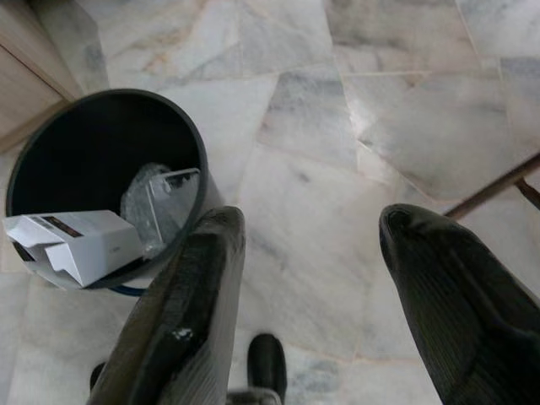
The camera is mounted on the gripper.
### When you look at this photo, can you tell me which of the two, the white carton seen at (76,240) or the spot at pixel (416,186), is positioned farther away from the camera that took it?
The spot at pixel (416,186) is farther.

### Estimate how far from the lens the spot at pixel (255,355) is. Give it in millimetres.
Its depth is about 645 mm.

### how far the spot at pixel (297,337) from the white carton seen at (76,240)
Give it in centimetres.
roughly 44.5 cm

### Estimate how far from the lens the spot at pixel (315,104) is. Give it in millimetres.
Roughly 811 mm from the viewpoint.

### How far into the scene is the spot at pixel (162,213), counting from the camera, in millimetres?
The depth is 689 mm.

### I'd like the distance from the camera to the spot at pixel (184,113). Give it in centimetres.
Depth: 50.1 cm.

